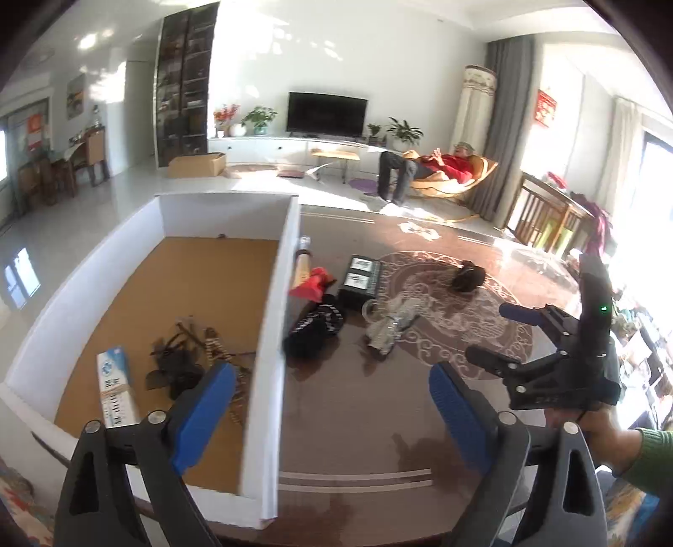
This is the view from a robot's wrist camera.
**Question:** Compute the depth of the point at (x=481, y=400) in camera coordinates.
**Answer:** From where the picture was taken, the point at (x=481, y=400) is about 8.0 centimeters away.

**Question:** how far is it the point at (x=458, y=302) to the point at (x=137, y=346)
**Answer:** In the real scene, the point at (x=458, y=302) and the point at (x=137, y=346) are separated by 52.3 centimeters, point to point.

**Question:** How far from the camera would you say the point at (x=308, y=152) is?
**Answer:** The estimated depth of the point at (x=308, y=152) from the camera is 255.4 centimeters.

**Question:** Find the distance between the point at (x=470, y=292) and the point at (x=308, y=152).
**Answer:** The straight-line distance between the point at (x=470, y=292) and the point at (x=308, y=152) is 264.4 centimeters.

